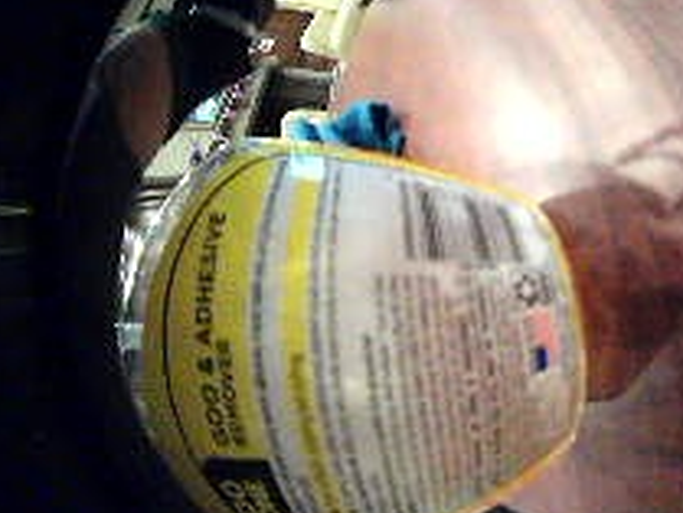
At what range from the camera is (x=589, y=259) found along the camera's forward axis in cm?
5.0

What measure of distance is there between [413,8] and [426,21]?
55mm

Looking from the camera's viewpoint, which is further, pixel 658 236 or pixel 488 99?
pixel 488 99

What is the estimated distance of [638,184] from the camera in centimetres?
3.1

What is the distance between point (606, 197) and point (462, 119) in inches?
3.61

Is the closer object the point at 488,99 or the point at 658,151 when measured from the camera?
the point at 658,151

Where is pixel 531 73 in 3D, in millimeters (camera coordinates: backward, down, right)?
(-62, -76, 68)

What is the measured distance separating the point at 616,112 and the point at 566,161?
25 millimetres

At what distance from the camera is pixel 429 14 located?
0.137 metres

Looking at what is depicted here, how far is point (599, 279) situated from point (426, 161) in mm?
129

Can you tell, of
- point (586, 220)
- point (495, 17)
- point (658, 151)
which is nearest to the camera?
point (658, 151)

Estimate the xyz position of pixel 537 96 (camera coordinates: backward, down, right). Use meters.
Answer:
(-0.061, -0.063, 0.069)

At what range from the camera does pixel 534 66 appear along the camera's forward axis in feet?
0.195

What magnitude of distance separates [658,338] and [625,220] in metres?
0.038

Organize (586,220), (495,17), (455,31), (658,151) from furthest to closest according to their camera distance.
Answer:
(455,31), (495,17), (586,220), (658,151)

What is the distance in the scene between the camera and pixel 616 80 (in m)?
0.029

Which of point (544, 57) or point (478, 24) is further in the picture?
point (478, 24)

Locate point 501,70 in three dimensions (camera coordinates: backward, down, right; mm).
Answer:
(-78, -88, 65)

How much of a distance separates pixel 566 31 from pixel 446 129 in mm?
88

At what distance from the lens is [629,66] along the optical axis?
2.3 cm

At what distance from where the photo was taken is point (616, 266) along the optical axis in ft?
0.136

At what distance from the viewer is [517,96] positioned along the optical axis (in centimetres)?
7.1

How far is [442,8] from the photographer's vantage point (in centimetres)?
11.9
